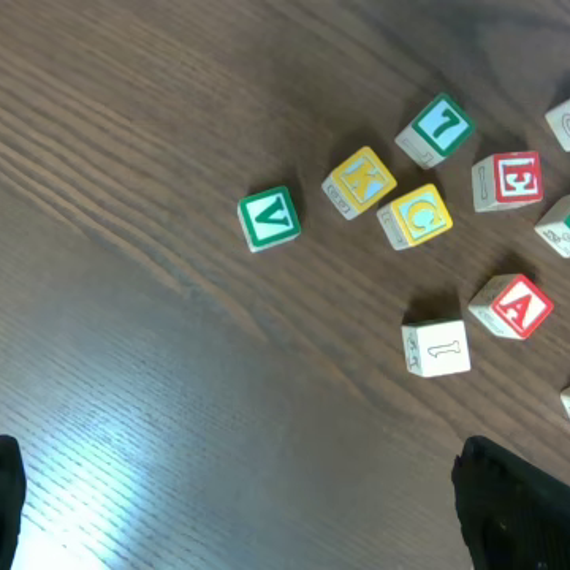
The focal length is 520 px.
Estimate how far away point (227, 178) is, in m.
0.335
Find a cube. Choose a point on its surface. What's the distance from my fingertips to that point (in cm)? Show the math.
Where the fingertips would meet: pixel (229, 468), depth ≈ 9.5 cm
Cube: pixel (513, 304), depth ≈ 30.6 cm
Forward = object depth - fingertip depth = 30.6 - 9.5 = 21.1 cm
Right of the fingertips ≈ 16.8 cm
Down from the fingertips ≈ -2.3 cm
Distance = √(forward² + right² + down²) = √(21.1² + 16.8² + (-2.3)²) = 27.1 cm
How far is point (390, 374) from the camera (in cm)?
33.4
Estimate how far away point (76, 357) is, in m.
0.330
